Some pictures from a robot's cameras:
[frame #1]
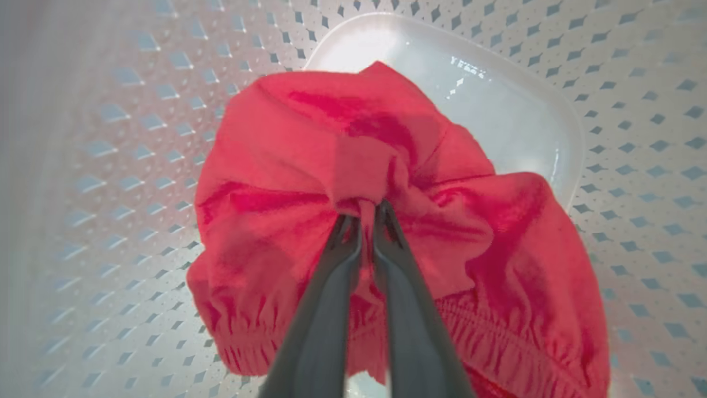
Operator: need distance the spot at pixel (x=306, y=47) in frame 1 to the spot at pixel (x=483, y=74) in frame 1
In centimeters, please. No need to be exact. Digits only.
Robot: 11
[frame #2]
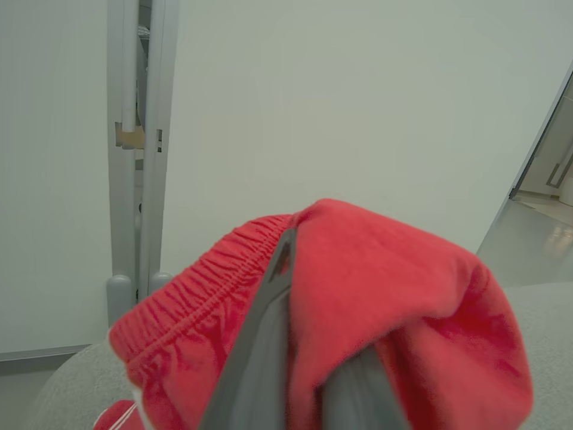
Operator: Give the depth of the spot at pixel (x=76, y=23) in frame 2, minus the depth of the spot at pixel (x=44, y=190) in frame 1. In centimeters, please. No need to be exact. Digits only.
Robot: 28
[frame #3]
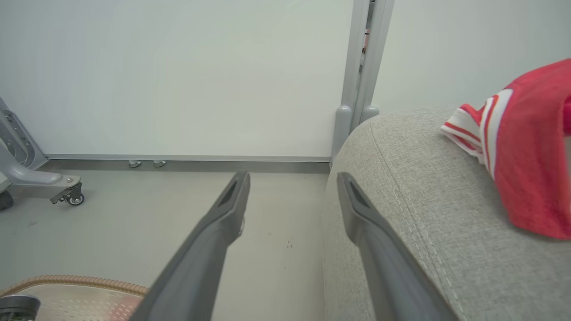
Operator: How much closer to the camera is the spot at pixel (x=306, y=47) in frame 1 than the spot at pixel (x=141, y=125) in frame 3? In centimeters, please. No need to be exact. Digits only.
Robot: 45
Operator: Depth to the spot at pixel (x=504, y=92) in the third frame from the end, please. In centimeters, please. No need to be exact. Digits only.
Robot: 17
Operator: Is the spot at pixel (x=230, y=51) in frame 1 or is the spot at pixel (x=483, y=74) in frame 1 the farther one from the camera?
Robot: spot at pixel (x=483, y=74) in frame 1
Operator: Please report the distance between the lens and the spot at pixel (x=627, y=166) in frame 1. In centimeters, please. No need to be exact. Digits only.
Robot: 14
